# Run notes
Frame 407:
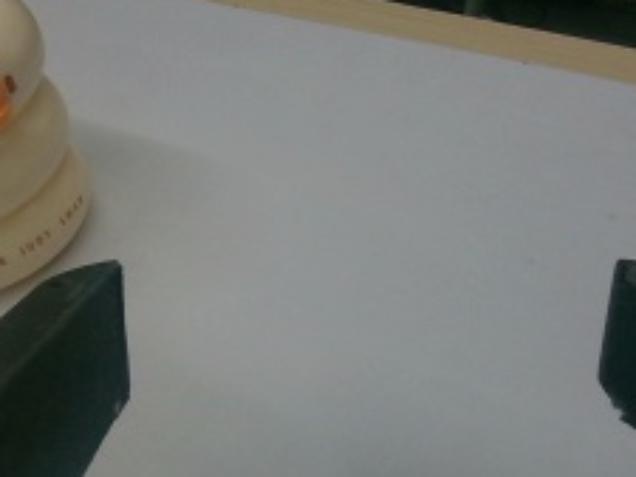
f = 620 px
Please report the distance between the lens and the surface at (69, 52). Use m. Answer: 0.387 m, roughly.
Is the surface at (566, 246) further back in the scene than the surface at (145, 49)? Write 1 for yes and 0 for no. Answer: 0
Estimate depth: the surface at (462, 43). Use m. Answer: That's 0.434 m.
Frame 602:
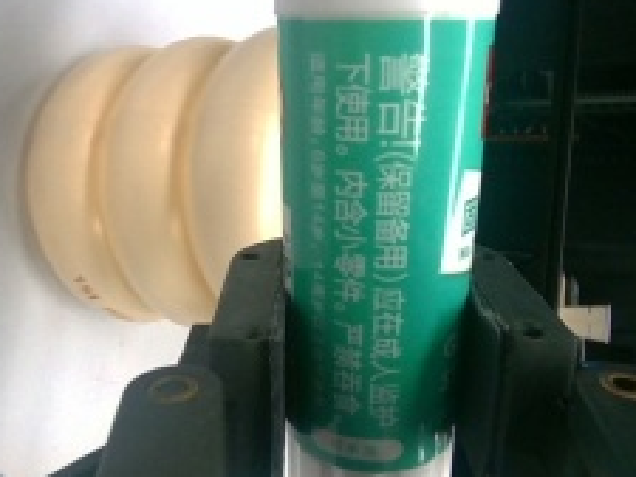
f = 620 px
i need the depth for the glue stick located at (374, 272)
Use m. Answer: Depth: 0.075 m.
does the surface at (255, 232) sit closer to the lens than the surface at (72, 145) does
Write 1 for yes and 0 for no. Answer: 1
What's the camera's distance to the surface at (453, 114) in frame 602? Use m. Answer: Maybe 0.072 m.
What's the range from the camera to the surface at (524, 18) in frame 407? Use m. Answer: 1.771 m, roughly.
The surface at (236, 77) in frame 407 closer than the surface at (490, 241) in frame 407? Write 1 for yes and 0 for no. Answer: 0
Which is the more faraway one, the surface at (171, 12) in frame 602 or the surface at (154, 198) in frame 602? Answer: The surface at (171, 12) in frame 602 is deeper.
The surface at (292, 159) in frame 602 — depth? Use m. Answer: Its depth is about 0.076 m.
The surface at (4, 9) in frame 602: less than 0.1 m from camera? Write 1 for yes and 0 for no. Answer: 0
